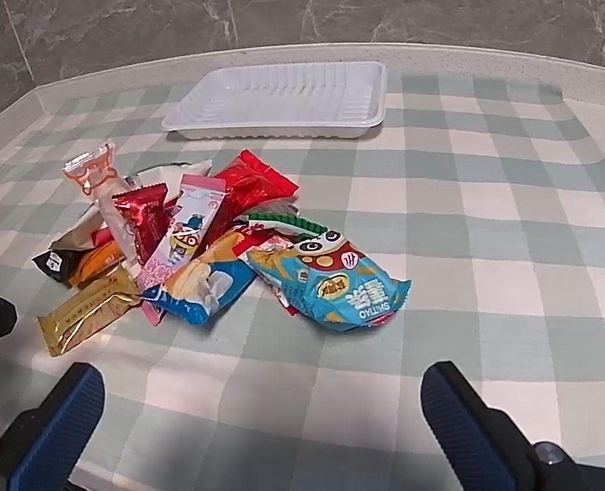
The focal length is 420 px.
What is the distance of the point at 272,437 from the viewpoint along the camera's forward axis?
9.12 inches

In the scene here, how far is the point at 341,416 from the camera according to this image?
0.782 ft

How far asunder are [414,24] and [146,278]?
520 millimetres

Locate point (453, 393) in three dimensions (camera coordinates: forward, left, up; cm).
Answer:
(9.7, -3.9, -3.8)

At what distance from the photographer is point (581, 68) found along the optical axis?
1.654ft

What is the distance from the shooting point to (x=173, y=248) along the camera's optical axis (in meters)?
0.302

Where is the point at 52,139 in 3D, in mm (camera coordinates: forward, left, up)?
(615, 434, 188)

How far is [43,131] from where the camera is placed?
2.161 ft

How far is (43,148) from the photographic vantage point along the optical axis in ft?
1.955

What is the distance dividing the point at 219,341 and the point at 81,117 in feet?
1.961

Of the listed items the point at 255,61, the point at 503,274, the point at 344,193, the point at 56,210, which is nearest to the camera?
the point at 503,274

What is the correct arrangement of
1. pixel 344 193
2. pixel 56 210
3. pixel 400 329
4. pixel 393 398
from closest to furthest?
pixel 393 398 < pixel 400 329 < pixel 344 193 < pixel 56 210

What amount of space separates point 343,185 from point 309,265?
0.164m

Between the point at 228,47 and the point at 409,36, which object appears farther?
the point at 228,47

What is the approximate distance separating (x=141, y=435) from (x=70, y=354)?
101 millimetres

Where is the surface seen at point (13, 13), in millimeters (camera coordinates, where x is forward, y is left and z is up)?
(601, 580, 485)

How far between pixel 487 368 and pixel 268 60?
0.556m

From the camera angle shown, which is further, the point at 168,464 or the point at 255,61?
the point at 255,61

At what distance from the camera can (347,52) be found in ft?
1.923

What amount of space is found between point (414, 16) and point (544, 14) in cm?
20.9

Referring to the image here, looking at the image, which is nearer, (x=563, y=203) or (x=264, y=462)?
(x=264, y=462)

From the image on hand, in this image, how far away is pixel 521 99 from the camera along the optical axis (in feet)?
1.758

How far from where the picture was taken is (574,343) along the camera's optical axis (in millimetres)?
249
